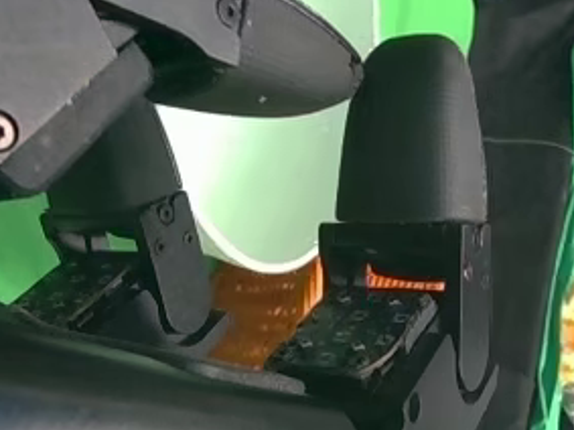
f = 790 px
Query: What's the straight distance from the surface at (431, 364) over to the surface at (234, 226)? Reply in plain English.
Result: A string stretched from the surface at (431, 364) to the surface at (234, 226) would measure 9.7 inches.
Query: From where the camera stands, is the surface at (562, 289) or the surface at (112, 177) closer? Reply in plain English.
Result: Between the surface at (112, 177) and the surface at (562, 289), the nearer to the camera turns out to be the surface at (112, 177).
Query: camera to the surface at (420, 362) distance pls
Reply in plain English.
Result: In camera coordinates, the surface at (420, 362) has a depth of 4.4 inches.
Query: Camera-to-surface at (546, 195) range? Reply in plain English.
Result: Seen from the camera, the surface at (546, 195) lies at a depth of 43.1 inches.
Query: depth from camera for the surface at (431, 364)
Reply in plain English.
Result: The surface at (431, 364) has a depth from the camera of 4.4 inches.
